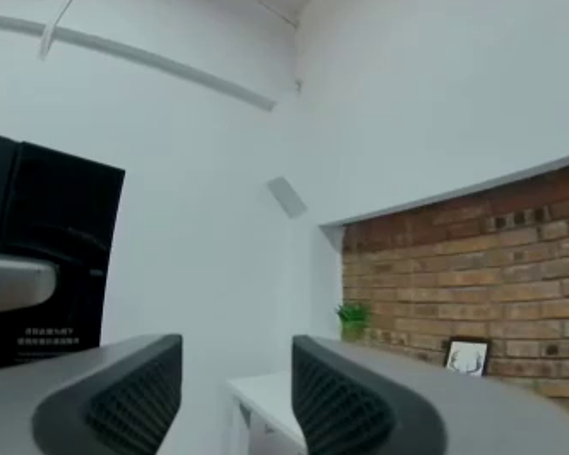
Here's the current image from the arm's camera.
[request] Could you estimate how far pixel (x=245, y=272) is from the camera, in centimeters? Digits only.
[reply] 118.3
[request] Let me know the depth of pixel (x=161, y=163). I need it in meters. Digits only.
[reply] 1.025
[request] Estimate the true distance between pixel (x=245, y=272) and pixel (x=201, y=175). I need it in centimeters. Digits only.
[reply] 49.5
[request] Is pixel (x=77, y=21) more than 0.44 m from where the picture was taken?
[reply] yes
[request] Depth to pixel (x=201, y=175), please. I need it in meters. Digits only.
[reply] 1.136
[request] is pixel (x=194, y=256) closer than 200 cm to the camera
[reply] yes
